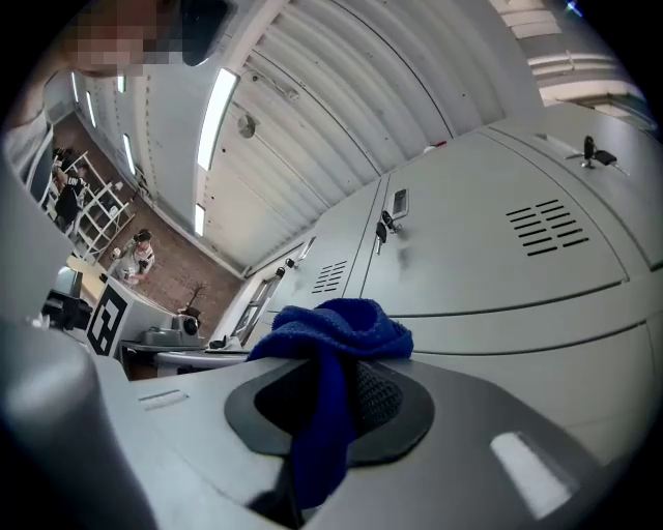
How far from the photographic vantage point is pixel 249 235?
2935 mm

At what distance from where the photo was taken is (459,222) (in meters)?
0.147

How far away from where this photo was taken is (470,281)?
10.6 cm

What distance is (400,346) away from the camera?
0.302 ft

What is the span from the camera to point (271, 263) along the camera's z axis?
2.990m

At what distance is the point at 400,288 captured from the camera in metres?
0.157

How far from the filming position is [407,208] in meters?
0.237

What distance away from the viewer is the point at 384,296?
6.50 inches

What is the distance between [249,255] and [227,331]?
1.895 meters

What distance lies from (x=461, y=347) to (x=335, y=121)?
1669 millimetres

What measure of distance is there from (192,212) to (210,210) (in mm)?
575

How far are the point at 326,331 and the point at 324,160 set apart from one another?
173.6 cm

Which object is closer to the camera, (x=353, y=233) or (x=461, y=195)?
(x=461, y=195)

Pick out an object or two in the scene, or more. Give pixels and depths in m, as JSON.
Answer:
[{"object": "cloth", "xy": [332, 329], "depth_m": 0.092}]

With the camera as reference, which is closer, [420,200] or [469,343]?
[469,343]

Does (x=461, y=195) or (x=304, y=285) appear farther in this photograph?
(x=304, y=285)

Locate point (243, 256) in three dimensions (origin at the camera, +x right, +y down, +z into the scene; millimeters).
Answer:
(-2296, -278, 3760)

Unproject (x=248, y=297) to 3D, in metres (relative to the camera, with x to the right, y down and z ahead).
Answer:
(-2.028, 0.746, 3.481)
